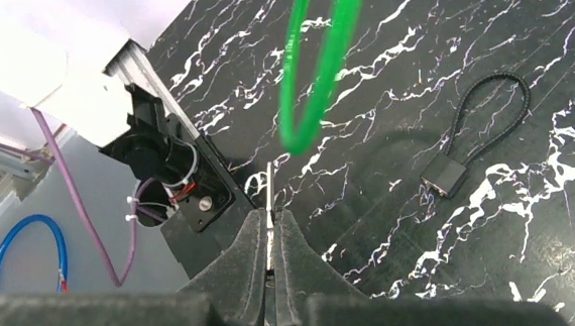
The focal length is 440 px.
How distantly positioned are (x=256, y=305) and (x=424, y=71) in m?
0.459

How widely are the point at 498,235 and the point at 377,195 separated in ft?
0.394

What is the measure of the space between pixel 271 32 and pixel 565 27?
1.171ft

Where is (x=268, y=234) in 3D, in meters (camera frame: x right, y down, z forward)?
(-0.005, 0.019, 0.118)

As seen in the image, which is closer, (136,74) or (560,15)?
(560,15)

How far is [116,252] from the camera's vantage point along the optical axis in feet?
2.020

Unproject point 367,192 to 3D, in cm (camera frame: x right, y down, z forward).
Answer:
(8.5, 3.1, 46.7)

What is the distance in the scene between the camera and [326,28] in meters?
0.579

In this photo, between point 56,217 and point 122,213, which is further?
point 56,217

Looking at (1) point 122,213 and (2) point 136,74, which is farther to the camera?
(2) point 136,74

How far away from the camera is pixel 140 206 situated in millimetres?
617

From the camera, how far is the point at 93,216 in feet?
2.196

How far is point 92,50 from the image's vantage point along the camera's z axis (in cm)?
76.1

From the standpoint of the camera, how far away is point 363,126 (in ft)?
1.634

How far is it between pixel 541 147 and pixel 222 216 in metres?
0.356

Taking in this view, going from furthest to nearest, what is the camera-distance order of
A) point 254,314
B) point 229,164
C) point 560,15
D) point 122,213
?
1. point 122,213
2. point 229,164
3. point 560,15
4. point 254,314

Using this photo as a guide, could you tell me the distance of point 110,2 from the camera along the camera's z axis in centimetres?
72.3

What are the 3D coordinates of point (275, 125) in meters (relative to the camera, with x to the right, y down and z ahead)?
(-0.015, -0.048, 0.559)

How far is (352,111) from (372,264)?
178mm

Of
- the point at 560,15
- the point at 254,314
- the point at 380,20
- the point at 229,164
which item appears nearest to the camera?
the point at 254,314

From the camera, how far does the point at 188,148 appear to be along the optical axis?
0.564 metres

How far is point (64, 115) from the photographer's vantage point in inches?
16.83
